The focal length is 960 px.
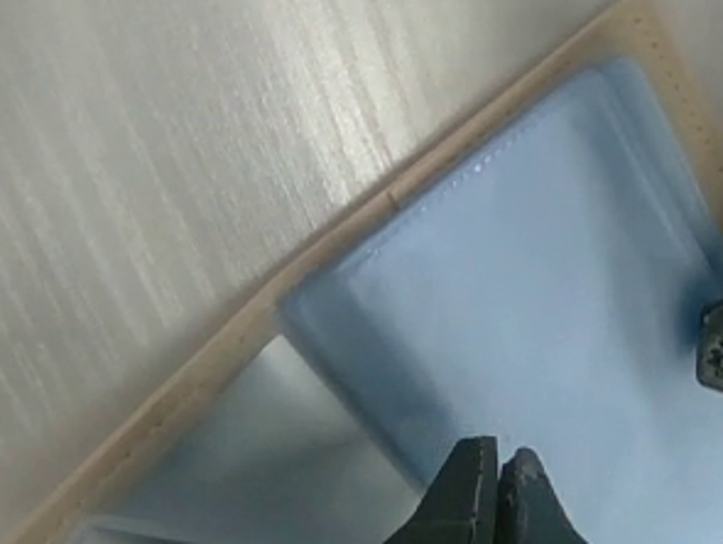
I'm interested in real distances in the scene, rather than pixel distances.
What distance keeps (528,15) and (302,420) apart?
0.077m

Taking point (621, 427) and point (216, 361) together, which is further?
point (621, 427)

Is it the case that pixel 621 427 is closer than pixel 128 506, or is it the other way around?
pixel 128 506

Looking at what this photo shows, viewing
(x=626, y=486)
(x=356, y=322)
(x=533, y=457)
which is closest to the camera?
(x=533, y=457)

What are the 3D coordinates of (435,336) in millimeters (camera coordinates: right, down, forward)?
(13, 11, 162)

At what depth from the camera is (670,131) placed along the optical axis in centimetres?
17.3

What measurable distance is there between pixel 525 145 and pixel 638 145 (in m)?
0.023

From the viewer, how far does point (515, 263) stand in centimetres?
16.5

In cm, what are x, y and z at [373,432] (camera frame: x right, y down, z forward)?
(0.2, 2.7, 16.0)

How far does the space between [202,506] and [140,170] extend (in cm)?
5.2

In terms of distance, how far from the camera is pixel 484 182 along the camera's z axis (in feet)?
0.530

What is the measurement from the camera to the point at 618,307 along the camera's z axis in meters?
0.173

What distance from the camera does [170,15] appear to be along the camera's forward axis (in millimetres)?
144

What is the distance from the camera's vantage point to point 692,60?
173mm

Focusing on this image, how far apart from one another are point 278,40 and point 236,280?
1.45 inches

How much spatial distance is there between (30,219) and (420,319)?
0.061m

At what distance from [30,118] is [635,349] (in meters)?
0.109

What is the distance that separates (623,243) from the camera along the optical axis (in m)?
0.172

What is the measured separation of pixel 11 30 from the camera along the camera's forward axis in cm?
13.8

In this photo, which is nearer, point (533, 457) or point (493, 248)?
point (533, 457)

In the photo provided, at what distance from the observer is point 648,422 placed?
0.178 meters

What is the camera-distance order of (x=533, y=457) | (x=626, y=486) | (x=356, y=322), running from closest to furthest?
(x=533, y=457)
(x=356, y=322)
(x=626, y=486)

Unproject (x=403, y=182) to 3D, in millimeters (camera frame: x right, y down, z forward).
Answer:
(7, -14, 158)
